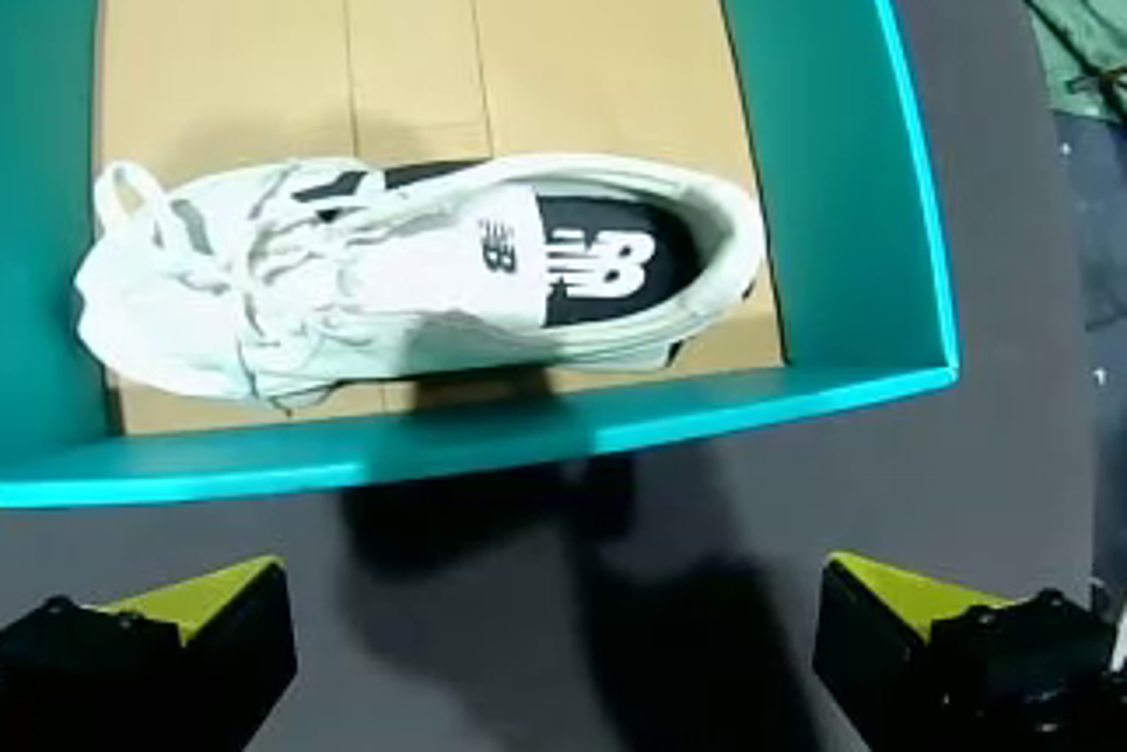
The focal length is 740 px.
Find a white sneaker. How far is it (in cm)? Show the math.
Location: (278, 285)
Edges: (418, 171), (421, 374)
Size in pixels = sqrt((421 - 418)**2 + (374 - 171)**2) = 203 px
Real size ~ 7.5 cm
Distance = focal length * real size / size in pixels = 740 * 7.5 / 203 = 27.3 cm
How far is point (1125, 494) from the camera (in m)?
1.378
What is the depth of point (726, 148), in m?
0.389
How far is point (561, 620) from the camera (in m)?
0.361
